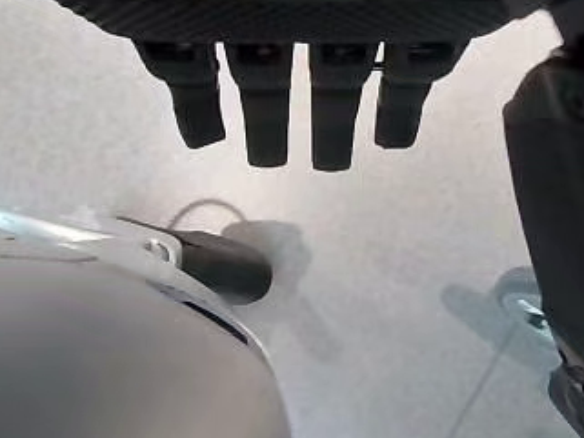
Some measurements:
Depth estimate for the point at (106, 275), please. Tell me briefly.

Looks like 0.158m.

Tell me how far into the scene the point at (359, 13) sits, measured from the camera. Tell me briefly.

About 0.067m from the camera.

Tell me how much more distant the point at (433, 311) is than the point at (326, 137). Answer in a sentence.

The point at (433, 311) sits 0.429m further back.

